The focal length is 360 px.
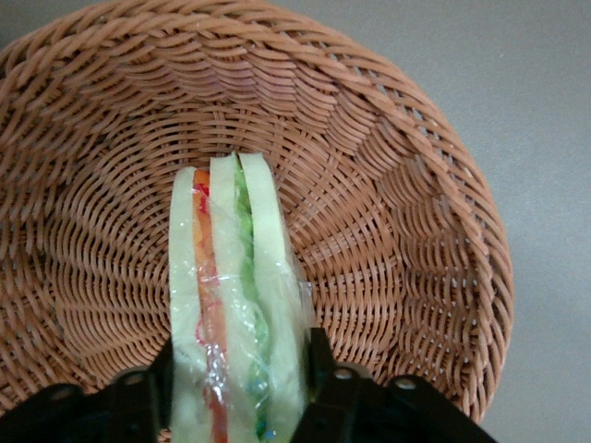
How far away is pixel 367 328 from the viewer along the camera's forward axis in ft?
0.687

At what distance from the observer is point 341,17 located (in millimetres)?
186

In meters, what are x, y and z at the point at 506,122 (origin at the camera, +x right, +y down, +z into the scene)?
(0.114, -0.057, 0.194)

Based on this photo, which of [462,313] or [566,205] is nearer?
[462,313]

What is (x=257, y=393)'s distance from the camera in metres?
0.124

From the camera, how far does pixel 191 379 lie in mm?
125

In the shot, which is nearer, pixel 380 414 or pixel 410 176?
pixel 380 414

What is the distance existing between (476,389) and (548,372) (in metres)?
0.101

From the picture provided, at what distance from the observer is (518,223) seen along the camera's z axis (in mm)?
207

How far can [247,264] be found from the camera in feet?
0.440

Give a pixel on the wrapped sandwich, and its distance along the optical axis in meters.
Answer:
(235, 305), 0.128 meters

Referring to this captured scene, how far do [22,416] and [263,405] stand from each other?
6.8 centimetres

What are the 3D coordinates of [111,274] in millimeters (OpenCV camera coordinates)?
(-110, 28, 209)

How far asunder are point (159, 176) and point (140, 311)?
8.4 centimetres

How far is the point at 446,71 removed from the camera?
18.9 cm

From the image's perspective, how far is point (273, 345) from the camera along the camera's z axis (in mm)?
128

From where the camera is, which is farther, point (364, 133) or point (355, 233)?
point (355, 233)

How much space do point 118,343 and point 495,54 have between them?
27.3 cm
